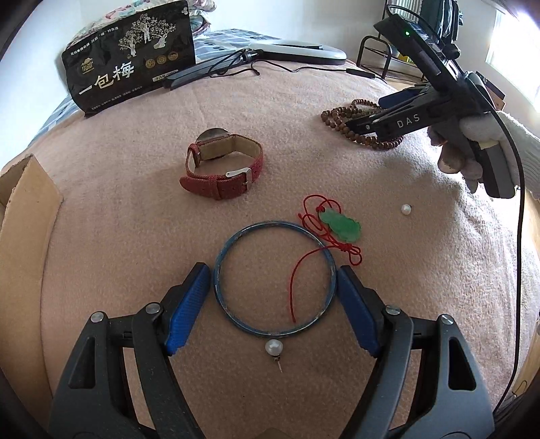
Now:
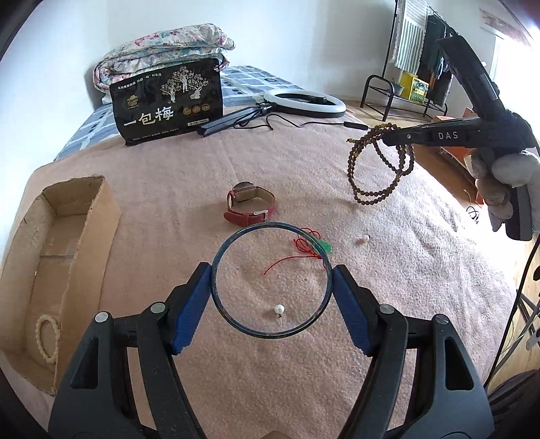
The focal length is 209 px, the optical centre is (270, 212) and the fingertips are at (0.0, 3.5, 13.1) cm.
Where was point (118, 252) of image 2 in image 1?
[55, 252]
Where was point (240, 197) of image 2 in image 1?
[207, 153]
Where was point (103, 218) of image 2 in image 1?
[30, 209]
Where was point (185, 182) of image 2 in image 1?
[138, 144]
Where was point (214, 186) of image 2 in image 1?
[174, 143]
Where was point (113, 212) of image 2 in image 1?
[48, 198]
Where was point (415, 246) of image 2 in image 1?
[461, 220]
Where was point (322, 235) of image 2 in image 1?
[343, 205]
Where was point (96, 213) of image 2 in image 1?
[19, 204]
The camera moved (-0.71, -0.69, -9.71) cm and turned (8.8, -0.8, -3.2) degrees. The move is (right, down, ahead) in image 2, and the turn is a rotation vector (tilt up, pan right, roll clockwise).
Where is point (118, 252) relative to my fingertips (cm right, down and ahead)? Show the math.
In image 1: (55, 252)
Lens distortion: too large to triangulate
Depth by eye ≈ 19.7 cm
Right of the camera ≈ -18.2 cm
Down from the camera ≈ 4.8 cm
From the fingertips = (right, down, depth) − fingertips = (-18.2, 4.8, 19.7) − (0.0, 3.5, 13.1) = (-18.2, 1.3, 6.6) cm
Between the fingers? no
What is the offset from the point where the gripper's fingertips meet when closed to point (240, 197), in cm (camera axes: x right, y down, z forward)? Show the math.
In image 1: (207, 153)
Lens distortion: small
Without the rotation = (207, 153) rotated by (-8.8, 0.8, 3.2) degrees = (214, 183)
Disparity in x = 214 − 240 = -26 px
Pixels from centre = 214 − 270 = -56 px
Depth = (focal length × move right − pixels from centre × move ahead) / disparity = (209 × (-0.71) − (-56) × (-9.71)) / (-26) = (-148.39 − 543.76) / (-26) = -692.15 / (-26) = 26.6 cm
Right of the camera = (x − centre x) × depth / focal length = (240 − 270) × 26.6 / 209 = -3.8 cm
Down from the camera = (y − centre y) × depth / focal length = (197 − 212) × 26.6 / 209 = -1.9 cm
From the fingertips = (right, down, depth) − fingertips = (-3.8, -1.9, 26.6) − (0.0, 3.5, 13.1) = (-3.8, -5.4, 13.5) cm
Between the fingers? no
